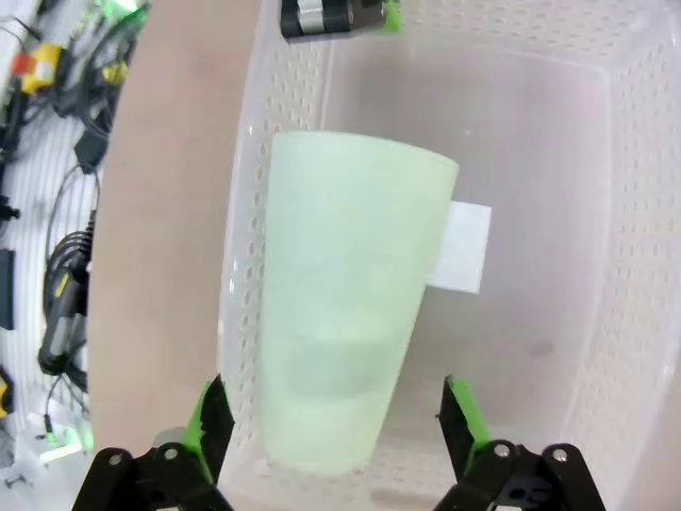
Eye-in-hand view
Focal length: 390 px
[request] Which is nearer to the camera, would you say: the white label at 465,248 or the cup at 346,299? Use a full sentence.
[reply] Of the two, the white label at 465,248 and the cup at 346,299, the one nearest the camera is the cup.
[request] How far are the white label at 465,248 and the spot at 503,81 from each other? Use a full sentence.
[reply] Between the white label at 465,248 and the spot at 503,81, the distance is 11.0 cm.
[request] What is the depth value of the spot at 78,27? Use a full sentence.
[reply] The camera sees the spot at 78,27 at a depth of 40.7 cm.
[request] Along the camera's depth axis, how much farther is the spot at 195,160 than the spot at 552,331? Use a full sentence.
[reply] The front-to-back separation from the spot at 552,331 back to the spot at 195,160 is 5.3 cm.
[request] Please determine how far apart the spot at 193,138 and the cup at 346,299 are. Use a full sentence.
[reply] The spot at 193,138 and the cup at 346,299 are 19.6 cm apart.
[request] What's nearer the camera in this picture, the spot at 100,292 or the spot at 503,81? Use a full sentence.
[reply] For the spot at 100,292 versus the spot at 503,81, closer to the camera is the spot at 503,81.
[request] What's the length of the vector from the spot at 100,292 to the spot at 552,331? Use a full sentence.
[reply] Measured in 3D, the distance from the spot at 100,292 to the spot at 552,331 is 34.6 cm.
